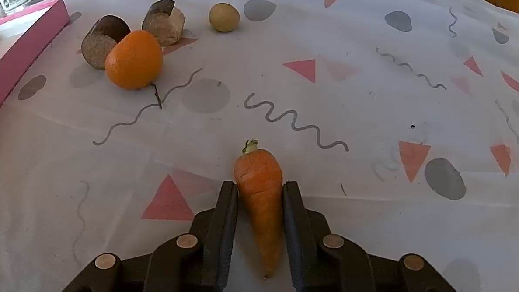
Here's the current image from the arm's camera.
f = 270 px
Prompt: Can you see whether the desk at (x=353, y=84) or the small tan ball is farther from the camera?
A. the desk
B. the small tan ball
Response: B

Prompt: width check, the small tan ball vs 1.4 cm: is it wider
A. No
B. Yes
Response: B

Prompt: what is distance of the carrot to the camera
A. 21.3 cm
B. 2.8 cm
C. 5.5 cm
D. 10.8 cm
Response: D

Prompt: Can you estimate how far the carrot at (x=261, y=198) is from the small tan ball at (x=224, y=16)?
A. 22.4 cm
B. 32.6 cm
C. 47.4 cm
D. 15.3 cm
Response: D

